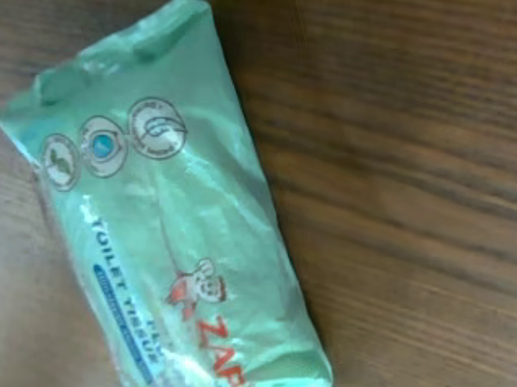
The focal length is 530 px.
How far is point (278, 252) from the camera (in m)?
0.14
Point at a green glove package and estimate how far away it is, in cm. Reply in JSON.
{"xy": [124, 124], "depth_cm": 12.2}
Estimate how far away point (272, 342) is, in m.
0.14
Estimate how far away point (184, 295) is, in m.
0.13
